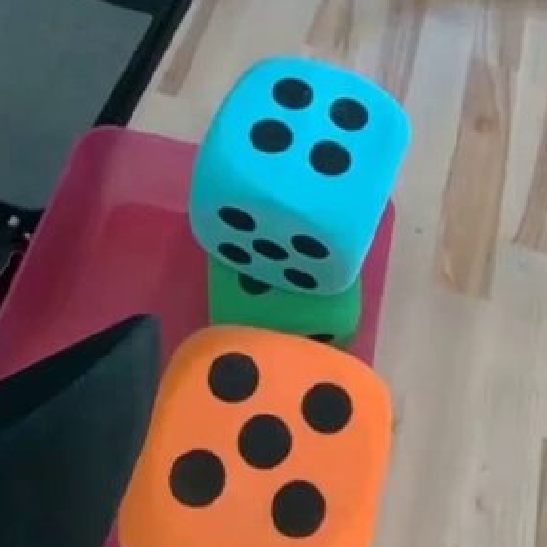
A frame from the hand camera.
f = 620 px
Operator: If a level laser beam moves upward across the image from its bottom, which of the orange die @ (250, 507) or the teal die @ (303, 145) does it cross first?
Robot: the orange die
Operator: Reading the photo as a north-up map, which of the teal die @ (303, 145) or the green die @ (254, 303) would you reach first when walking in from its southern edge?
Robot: the green die
